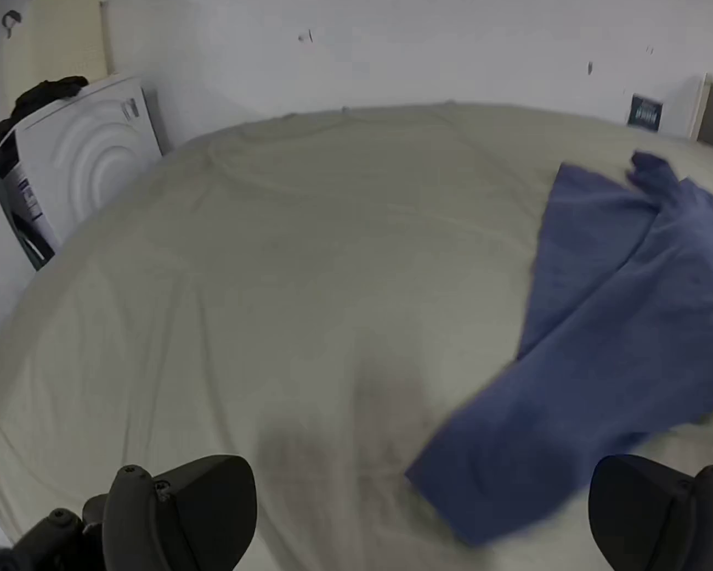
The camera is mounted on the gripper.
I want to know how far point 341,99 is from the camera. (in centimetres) Roughly 95.1 centimetres from the viewpoint.
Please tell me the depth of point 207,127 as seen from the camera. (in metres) Roughly 1.044 metres from the viewpoint.
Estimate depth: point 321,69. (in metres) It's roughly 0.890 metres from the lens.
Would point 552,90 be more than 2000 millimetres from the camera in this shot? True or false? False.
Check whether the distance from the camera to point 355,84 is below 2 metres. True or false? True.
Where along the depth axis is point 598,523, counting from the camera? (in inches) That's 2.0 inches.
